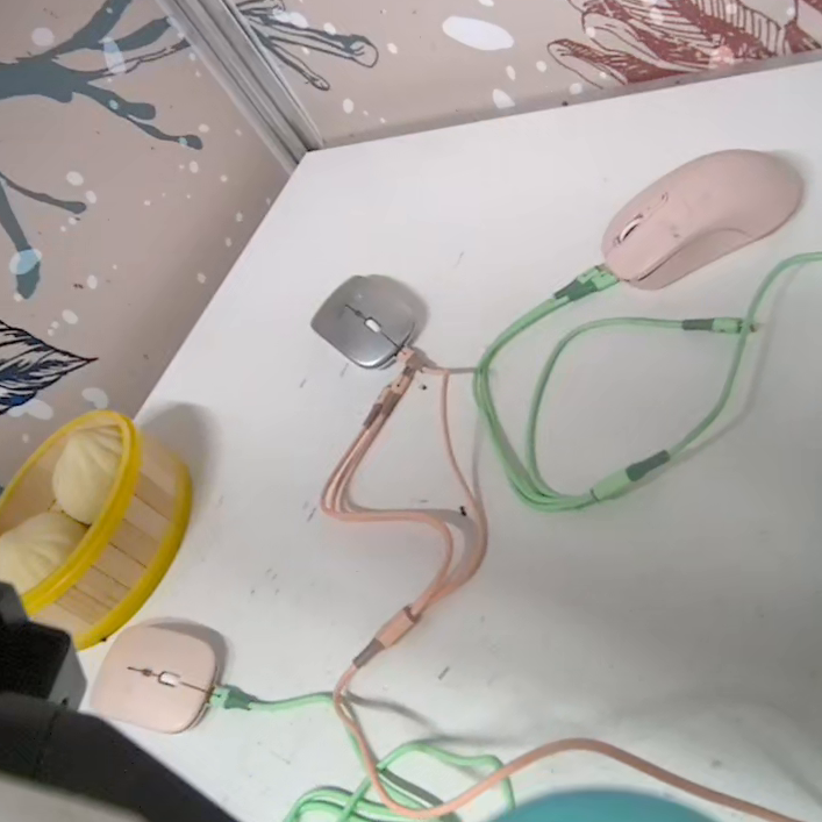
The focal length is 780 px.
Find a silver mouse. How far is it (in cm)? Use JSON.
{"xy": [367, 319], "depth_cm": 56.7}
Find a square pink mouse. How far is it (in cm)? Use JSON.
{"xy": [158, 673], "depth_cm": 48.6}
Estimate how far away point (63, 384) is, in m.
0.744
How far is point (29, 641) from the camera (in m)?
0.126
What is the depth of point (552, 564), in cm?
40.4
